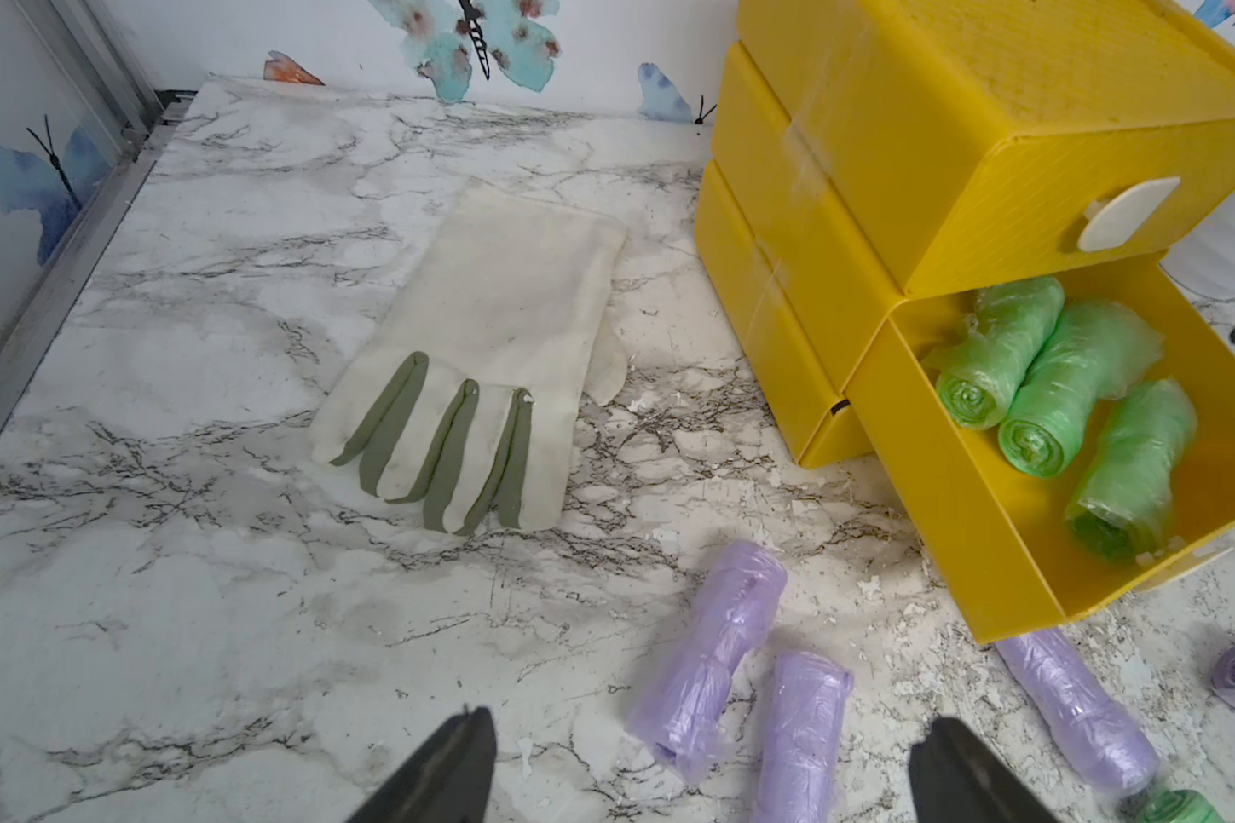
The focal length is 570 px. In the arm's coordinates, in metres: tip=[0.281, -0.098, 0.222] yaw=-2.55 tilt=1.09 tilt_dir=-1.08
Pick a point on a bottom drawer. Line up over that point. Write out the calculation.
Bottom drawer: pixel (1022, 576)
Spot straight below the gripper: (612, 806)
Offset right in the image ~ 0.151 m
Offset up in the image ~ 0.069 m
Image right, in the arm's axes = (cos(yaw), sin(yaw)) = (cos(-2.55), sin(-2.55)) = (-0.830, -0.558)
Image up, in the arm's axes = (-sin(yaw), cos(yaw)) = (0.558, -0.830)
Move = offset right * image right + offset up * image up = 0.151 * (-0.830, -0.558) + 0.069 * (0.558, -0.830) = (-0.087, -0.142) m
New position = tip + move = (0.281, -0.098) + (-0.087, -0.142) = (0.194, -0.240) m
Length of the move = sqrt((-0.087)**2 + (-0.142)**2) = 0.167 m
Lined up before moving (within 0.02 m)? 0.167 >= 0.02, so no
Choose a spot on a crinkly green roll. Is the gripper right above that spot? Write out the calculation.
Crinkly green roll: pixel (982, 366)
Spot straight below the gripper: (612, 806)
Offset right in the image ~ 0.162 m
Offset up in the image ~ 0.168 m
Image right, in the arm's axes = (cos(yaw), sin(yaw)) = (cos(-2.55), sin(-2.55)) = (-0.830, -0.558)
Image up, in the arm's axes = (-sin(yaw), cos(yaw)) = (0.558, -0.830)
Move = offset right * image right + offset up * image up = 0.162 * (-0.830, -0.558) + 0.168 * (0.558, -0.830) = (-0.041, -0.230) m
New position = tip + move = (0.281, -0.098) + (-0.041, -0.230) = (0.240, -0.328) m
Length of the move = sqrt((-0.041)**2 + (-0.230)**2) = 0.234 m
Lined up (within 0.02 m)? 0.234 >= 0.02, so no
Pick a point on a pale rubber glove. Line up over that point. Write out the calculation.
Pale rubber glove: pixel (453, 401)
Spot straight below the gripper: (612, 806)
Offset right in the image ~ -0.111 m
Offset up in the image ~ 0.191 m
Image right, in the arm's axes = (cos(yaw), sin(yaw)) = (cos(-2.55), sin(-2.55)) = (-0.830, -0.558)
Image up, in the arm's axes = (-sin(yaw), cos(yaw)) = (0.558, -0.830)
Move = offset right * image right + offset up * image up = -0.111 * (-0.830, -0.558) + 0.191 * (0.558, -0.830) = (0.199, -0.097) m
New position = tip + move = (0.281, -0.098) + (0.199, -0.097) = (0.480, -0.195) m
Length of the move = sqrt(0.199**2 + (-0.097)**2) = 0.221 m
Lined up before moving (within 0.02 m)? 0.221 >= 0.02, so no
